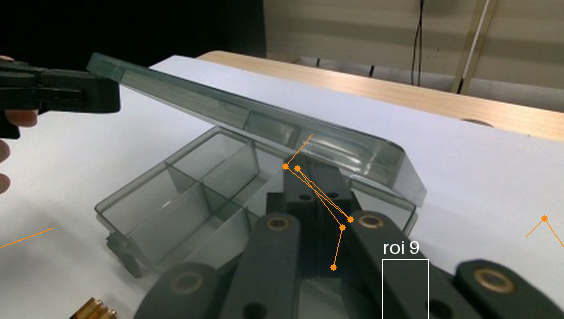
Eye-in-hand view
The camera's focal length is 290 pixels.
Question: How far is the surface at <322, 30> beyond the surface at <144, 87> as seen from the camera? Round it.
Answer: 1.36 metres more distance.

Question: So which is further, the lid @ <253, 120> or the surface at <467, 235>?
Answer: The surface at <467, 235> is more distant.

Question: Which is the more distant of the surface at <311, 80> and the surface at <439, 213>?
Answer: The surface at <311, 80>, it's more distant.

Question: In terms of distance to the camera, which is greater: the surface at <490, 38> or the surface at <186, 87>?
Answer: The surface at <490, 38>.

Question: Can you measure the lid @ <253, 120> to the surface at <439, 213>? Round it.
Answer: ~0.20 metres

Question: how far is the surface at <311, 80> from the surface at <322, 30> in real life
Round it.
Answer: Straight line: 1.17 metres.

